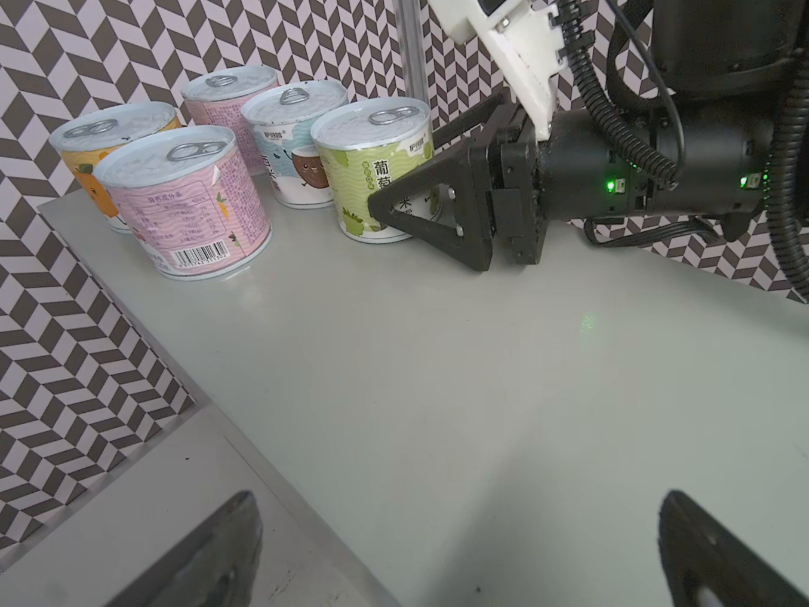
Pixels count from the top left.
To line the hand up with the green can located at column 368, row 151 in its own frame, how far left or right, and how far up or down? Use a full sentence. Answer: The in-plane displacement from the gripper axis to the green can located at column 368, row 151 amounts to 0.045 m left and 0.047 m up.
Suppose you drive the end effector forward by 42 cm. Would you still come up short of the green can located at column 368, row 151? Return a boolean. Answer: False
